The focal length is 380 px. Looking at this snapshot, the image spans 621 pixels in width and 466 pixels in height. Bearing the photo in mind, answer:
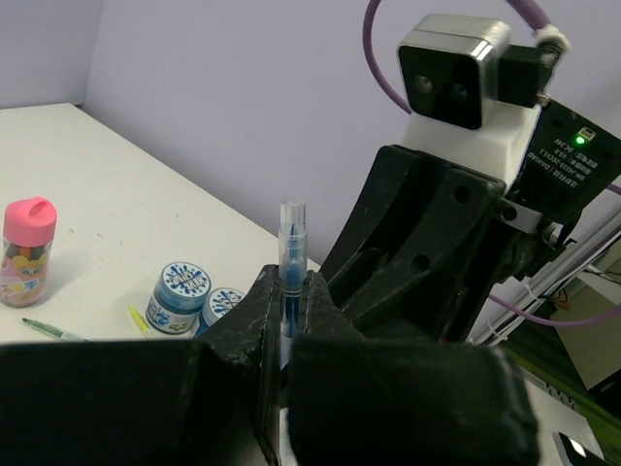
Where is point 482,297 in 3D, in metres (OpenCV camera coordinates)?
(0.081, 0.029, 0.179)

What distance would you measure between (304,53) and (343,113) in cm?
12.4

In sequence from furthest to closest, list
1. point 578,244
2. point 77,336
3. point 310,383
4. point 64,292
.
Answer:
point 578,244, point 64,292, point 77,336, point 310,383

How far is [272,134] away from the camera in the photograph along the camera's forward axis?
74.8 centimetres

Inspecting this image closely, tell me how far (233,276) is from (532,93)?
1.760 ft

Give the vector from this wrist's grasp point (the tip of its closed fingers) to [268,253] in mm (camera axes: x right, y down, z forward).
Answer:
(-74, 16, 578)

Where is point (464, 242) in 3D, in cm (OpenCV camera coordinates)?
(6.3, 0.2, 15.7)

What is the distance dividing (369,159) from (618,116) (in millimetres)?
387

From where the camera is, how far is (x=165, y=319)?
46.8cm

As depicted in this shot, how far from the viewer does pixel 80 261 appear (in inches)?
19.78

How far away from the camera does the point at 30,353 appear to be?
0.033m

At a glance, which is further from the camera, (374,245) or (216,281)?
(216,281)

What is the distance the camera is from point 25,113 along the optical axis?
696mm

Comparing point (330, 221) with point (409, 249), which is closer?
point (409, 249)

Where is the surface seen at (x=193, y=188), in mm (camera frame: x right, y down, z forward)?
(-238, -97, 775)

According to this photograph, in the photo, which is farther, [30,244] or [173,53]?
[173,53]

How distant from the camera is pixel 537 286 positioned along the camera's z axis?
2.305ft

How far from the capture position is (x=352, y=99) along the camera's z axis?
26.90 inches

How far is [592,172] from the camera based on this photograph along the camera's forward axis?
19.9 cm

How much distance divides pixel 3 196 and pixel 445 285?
1.994 feet

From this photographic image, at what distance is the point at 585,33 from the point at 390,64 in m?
0.278

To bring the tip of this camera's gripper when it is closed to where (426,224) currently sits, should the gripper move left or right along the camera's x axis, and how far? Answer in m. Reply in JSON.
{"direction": "right", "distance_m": 0.056}

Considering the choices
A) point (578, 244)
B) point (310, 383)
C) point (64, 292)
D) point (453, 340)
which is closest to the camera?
point (310, 383)

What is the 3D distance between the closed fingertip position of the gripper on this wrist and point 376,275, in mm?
36

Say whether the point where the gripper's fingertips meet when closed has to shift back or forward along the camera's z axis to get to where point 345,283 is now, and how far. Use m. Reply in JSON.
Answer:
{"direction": "forward", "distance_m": 0.021}

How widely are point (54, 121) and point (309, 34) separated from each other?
0.507 m

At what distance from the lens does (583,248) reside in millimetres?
647
